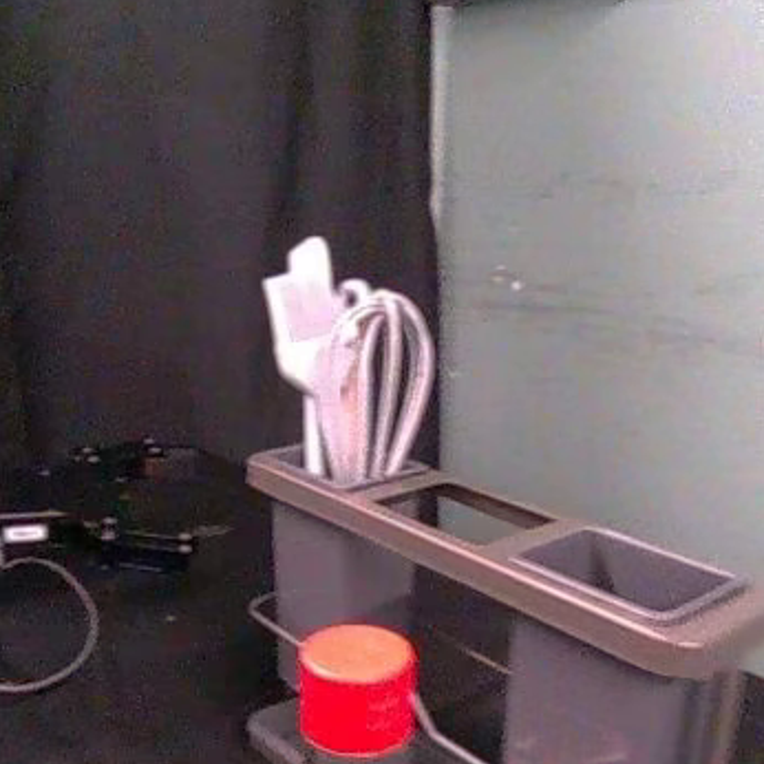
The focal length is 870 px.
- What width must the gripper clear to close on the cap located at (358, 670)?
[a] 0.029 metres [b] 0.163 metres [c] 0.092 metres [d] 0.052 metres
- [a]
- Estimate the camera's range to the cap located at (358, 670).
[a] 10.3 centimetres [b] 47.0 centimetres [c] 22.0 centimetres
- [c]
